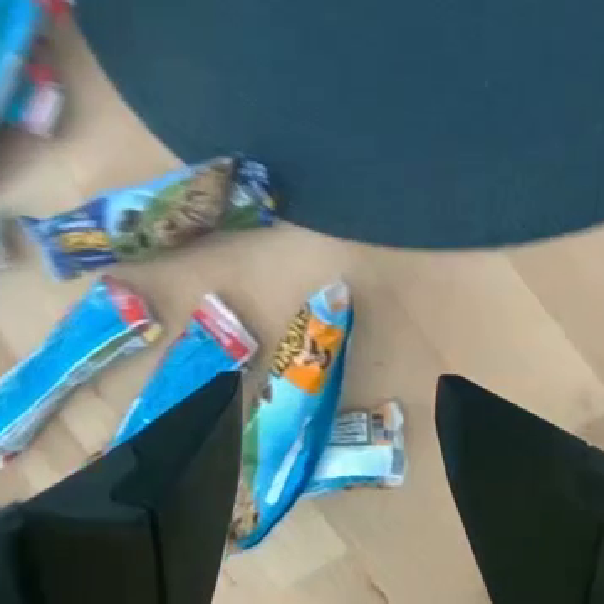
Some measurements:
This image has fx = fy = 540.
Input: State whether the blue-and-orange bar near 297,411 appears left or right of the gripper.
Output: Left.
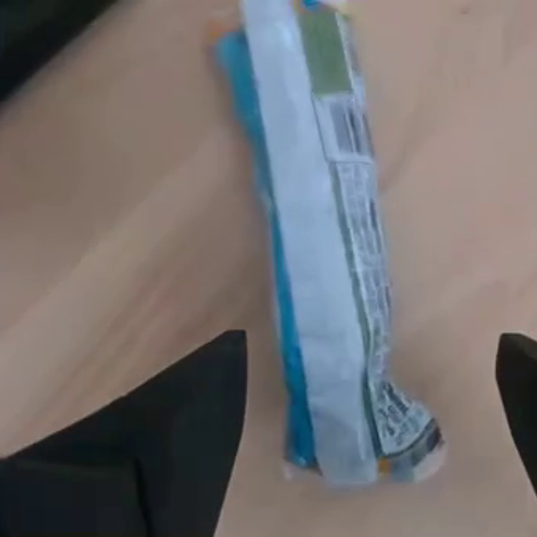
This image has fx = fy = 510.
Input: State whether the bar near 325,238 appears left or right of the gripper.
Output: Left.
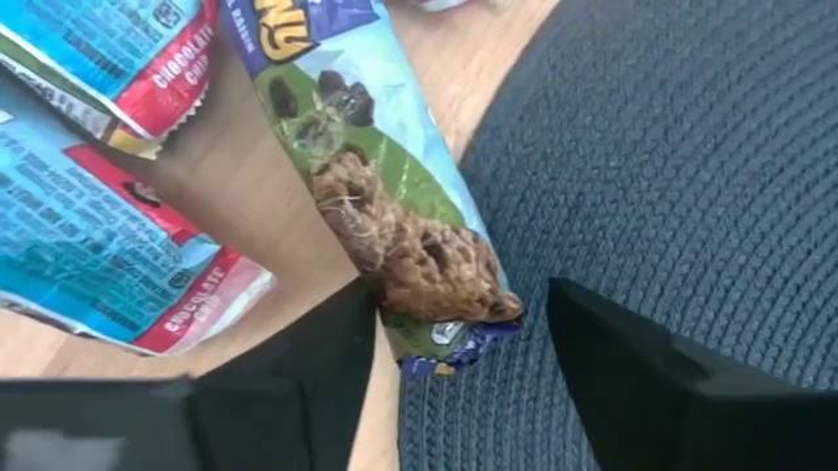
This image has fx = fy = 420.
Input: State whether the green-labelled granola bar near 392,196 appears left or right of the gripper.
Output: Left.
